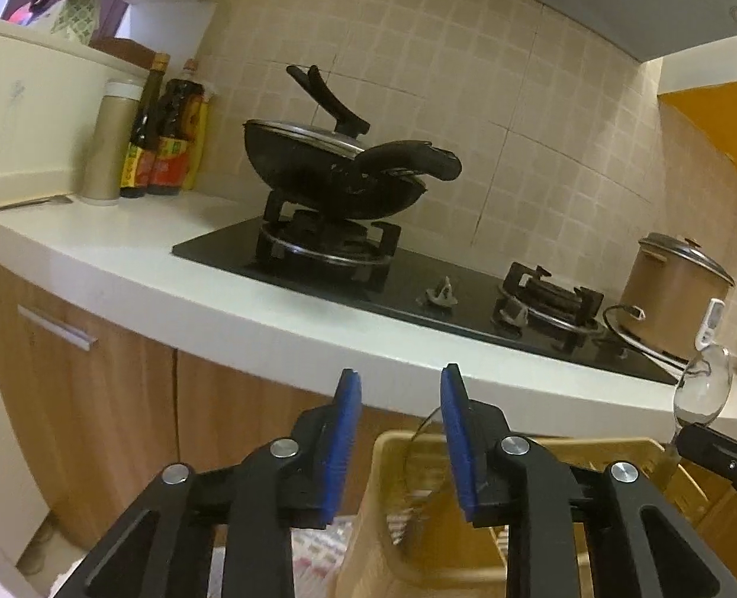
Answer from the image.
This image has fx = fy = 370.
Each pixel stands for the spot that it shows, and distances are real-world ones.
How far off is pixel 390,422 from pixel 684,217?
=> 1.145 m.
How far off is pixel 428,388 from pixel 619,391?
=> 0.242 m.
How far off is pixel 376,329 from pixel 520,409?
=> 0.154 m.
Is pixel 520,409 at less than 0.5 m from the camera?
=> Yes.
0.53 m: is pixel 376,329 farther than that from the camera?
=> No.
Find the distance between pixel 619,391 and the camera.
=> 0.337 m.
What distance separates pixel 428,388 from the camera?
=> 0.295 m.
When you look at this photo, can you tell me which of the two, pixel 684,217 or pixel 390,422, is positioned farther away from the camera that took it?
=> Pixel 684,217.
